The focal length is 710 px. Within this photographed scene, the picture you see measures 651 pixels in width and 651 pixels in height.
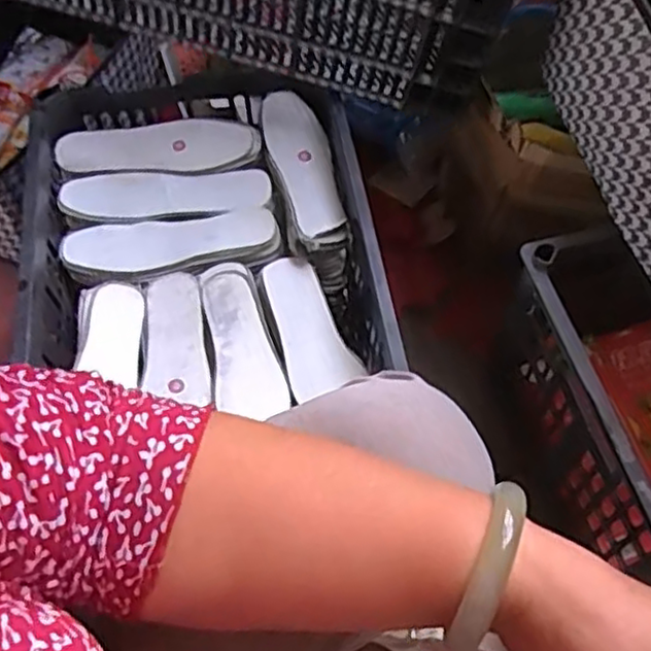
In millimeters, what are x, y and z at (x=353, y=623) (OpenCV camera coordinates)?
(13, 133, 315)

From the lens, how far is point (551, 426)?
0.763 m

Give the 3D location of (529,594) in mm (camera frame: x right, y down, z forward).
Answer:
(81, 106, 278)

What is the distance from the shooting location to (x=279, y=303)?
2.442ft

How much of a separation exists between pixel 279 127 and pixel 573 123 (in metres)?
0.335

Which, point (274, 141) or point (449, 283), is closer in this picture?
point (274, 141)

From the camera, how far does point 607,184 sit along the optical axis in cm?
68.6

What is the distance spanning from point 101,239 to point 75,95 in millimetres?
183

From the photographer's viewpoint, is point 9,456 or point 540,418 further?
point 540,418

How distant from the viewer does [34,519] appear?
10.51 inches

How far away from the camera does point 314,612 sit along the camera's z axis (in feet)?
1.019

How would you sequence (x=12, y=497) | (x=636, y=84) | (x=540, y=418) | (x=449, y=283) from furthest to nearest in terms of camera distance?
(x=449, y=283) → (x=540, y=418) → (x=636, y=84) → (x=12, y=497)

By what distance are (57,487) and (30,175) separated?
0.643 metres

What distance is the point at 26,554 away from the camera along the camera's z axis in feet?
0.882

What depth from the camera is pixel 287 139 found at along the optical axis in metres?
0.836

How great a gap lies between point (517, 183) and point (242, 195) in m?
0.314

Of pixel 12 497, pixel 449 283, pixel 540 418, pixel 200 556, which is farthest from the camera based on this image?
pixel 449 283

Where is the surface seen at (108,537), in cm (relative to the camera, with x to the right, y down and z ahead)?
(-9.2, 9.0, 30.1)

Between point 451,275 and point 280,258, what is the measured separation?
27.5 centimetres

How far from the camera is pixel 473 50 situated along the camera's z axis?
0.714m

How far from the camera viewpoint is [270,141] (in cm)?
84.5

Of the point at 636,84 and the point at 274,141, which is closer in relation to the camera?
the point at 636,84

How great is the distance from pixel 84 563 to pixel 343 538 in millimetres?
110
